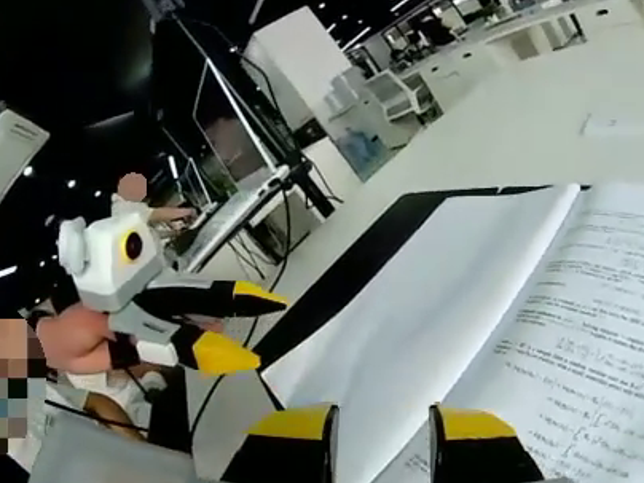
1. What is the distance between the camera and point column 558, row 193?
23.5cm
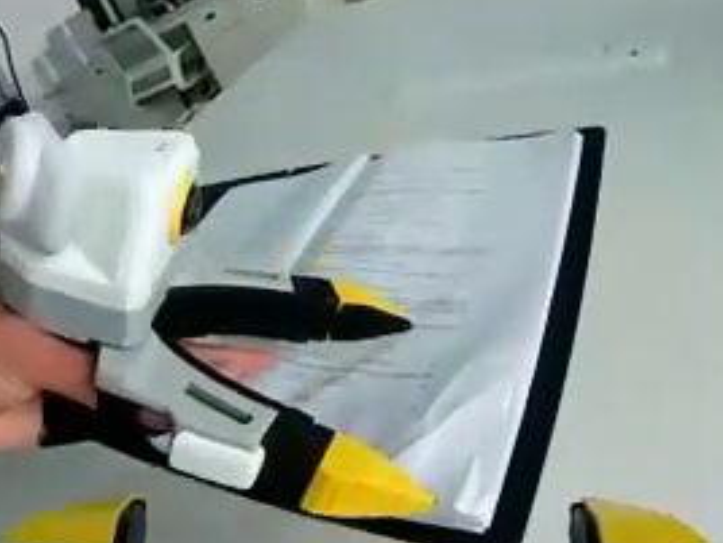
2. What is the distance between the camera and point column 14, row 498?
33.9cm
